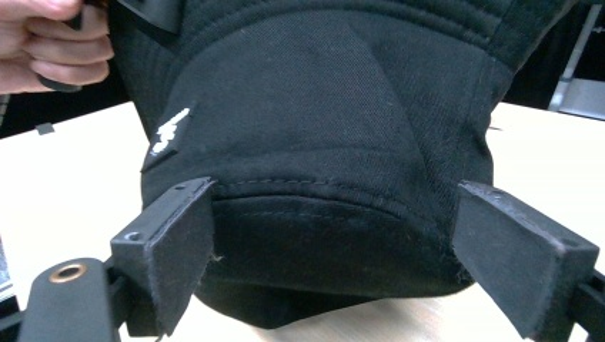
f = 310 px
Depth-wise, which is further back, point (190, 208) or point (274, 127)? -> point (274, 127)
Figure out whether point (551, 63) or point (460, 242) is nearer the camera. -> point (460, 242)
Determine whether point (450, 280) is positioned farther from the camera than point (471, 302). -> no
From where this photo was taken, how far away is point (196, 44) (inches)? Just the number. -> 5.8
